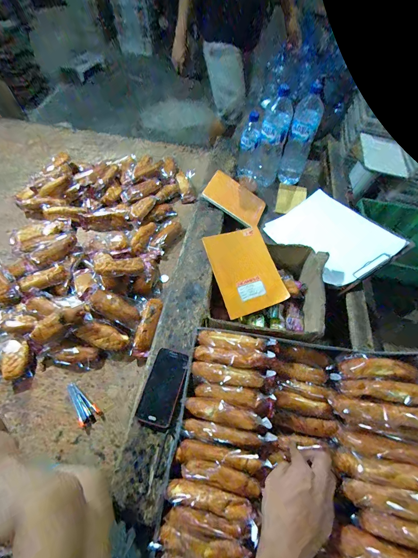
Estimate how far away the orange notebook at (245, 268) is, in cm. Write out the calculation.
Opposite edges: (231, 231), (260, 310)
Actual size across the view ≈ 20.9 cm
Size in pixels = √((260 − 231)² + (310 − 231)²) = 84 px
Focal length ≈ 250 px
Depth = focal length × actual size ÷ size in pixels = 250 × 20.9 ÷ 84 = 62.2 cm
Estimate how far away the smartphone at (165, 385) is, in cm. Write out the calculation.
Opposite edges: (177, 352), (150, 428)
Actual size across the view ≈ 16.7 cm
Size in pixels = √((177 − 150)² + (428 − 352)²) = 81 px
Depth = focal length × actual size ÷ size in pixels = 250 × 16.7 ÷ 81 = 51.5 cm
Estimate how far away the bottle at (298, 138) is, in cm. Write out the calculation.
Opposite edges: (319, 80), (285, 184)
Actual size across the view ≈ 38.1 cm
Size in pixels = √((319 − 285)² + (184 − 80)²) = 109 px
Depth = focal length × actual size ÷ size in pixels = 250 × 38.1 ÷ 109 = 87.4 cm
